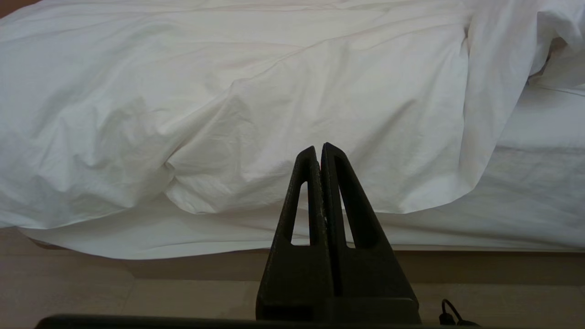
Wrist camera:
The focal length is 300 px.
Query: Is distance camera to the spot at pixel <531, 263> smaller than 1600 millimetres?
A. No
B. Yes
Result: B.
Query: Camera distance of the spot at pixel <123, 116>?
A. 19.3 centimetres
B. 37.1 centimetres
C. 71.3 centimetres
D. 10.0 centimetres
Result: B.
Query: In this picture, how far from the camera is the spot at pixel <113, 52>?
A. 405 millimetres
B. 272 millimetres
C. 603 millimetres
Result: A.
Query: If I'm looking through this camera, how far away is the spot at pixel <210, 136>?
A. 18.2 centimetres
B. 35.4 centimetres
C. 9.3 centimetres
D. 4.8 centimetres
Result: B.
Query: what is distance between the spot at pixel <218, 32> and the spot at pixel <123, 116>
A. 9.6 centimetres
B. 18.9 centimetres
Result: B.
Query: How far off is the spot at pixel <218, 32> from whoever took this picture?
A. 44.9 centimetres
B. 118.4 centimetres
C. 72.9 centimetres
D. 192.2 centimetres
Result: A.
